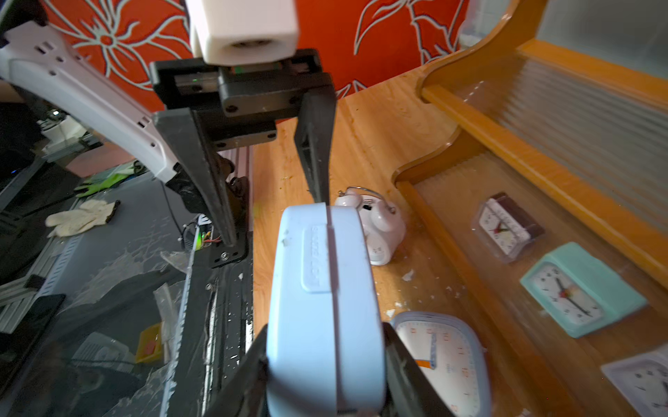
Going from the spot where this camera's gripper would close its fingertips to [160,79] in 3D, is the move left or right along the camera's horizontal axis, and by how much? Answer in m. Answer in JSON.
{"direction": "left", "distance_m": 0.094}

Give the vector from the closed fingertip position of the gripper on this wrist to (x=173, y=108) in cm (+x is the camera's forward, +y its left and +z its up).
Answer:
(5.0, 9.6, 10.5)

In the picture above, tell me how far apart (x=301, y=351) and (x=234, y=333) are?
0.320 metres

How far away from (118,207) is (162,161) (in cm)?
43.4

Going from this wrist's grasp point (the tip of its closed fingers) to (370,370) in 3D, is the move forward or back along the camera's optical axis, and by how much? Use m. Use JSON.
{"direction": "back", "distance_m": 0.020}

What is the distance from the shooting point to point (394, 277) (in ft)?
1.059

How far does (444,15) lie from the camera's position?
605 mm

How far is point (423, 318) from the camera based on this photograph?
259 millimetres

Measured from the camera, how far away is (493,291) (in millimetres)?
274

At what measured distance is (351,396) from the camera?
0.074 meters

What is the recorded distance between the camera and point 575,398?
0.215m

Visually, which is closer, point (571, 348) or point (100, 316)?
point (571, 348)

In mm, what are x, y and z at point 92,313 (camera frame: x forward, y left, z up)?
(429, 430, -190)

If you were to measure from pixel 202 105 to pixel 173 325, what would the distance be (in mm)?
364

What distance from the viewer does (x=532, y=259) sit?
288 mm

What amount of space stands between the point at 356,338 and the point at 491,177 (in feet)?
1.290

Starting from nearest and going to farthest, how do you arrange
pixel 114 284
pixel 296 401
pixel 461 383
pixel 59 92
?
pixel 296 401 < pixel 461 383 < pixel 59 92 < pixel 114 284

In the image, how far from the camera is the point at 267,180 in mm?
520

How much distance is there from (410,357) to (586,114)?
271mm

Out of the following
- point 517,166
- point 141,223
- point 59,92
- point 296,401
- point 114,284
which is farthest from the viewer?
point 141,223

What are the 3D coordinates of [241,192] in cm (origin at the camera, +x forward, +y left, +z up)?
(50.1, 18.3, 2.1)

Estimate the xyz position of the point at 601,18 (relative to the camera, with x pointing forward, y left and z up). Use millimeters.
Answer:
(258, -304, 191)

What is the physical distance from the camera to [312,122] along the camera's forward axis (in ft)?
0.517

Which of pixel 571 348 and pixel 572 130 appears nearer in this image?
pixel 572 130

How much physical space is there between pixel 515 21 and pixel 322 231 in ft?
1.097

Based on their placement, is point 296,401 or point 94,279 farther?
point 94,279

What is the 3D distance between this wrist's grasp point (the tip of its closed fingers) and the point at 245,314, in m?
0.302
